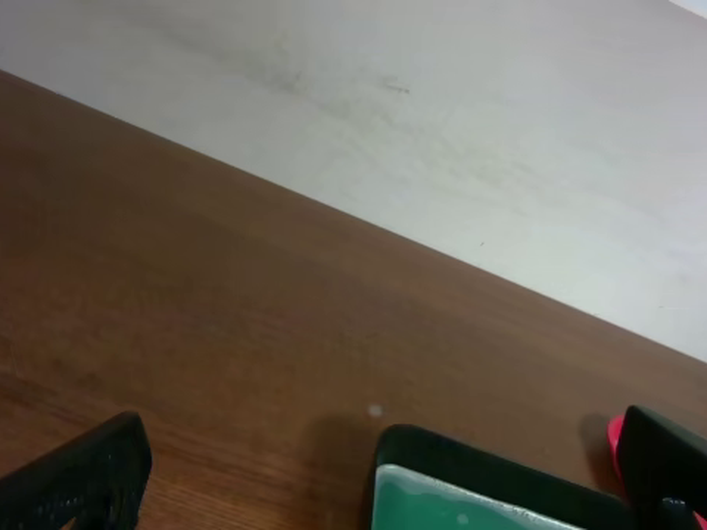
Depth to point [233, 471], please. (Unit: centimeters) 27.1 centimeters or so.
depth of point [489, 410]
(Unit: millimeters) Roughly 396 millimeters from the viewpoint.
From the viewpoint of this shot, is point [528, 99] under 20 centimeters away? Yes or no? No
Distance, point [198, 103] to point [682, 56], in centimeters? 55.6 centimeters or so.
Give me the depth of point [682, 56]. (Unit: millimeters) That's 492 millimeters.
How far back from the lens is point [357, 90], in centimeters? Depth: 55.9 centimeters.
